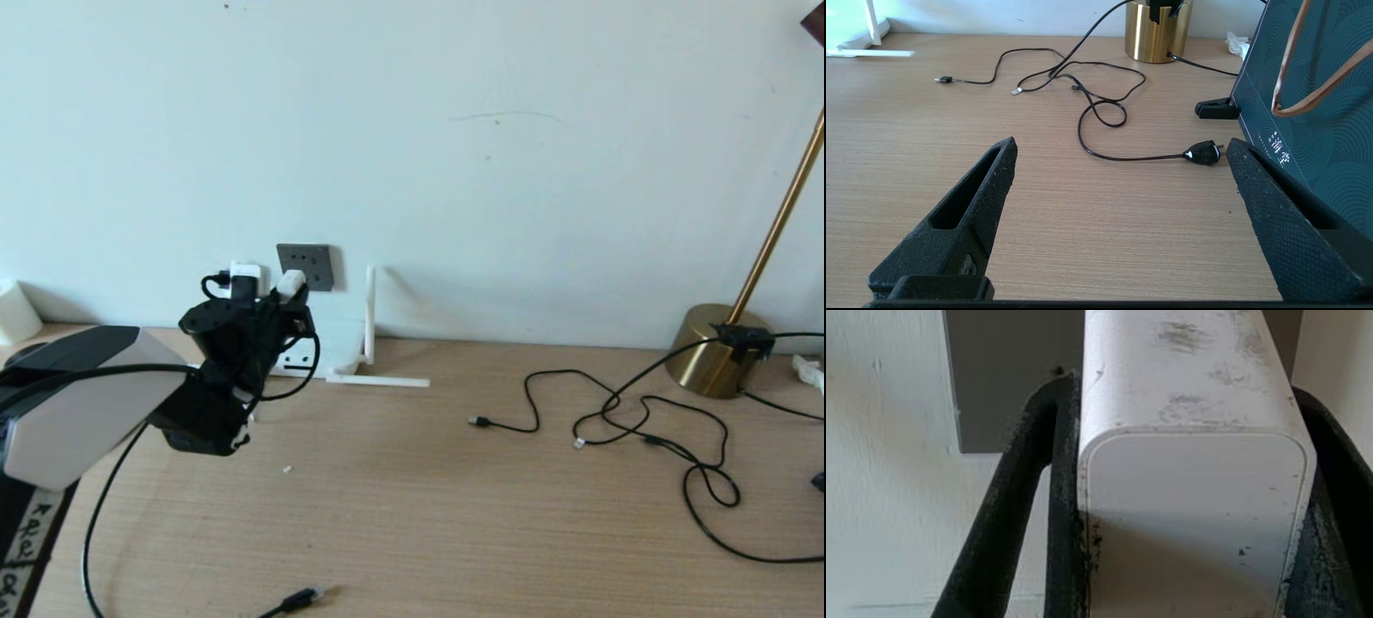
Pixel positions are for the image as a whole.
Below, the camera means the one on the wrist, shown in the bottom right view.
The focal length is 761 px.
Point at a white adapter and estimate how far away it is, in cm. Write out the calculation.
Pixel: (1194, 497)
Opposite edges: (1079, 491), (1309, 491)
Size in pixels = 1309 - 1079 = 230 px
Real size ≈ 2.9 cm
Depth = focal length * real size / size in pixels = 761 * 2.9 / 230 = 9.6 cm
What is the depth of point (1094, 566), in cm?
10.2
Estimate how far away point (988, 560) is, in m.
0.09
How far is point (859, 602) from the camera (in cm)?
23.6
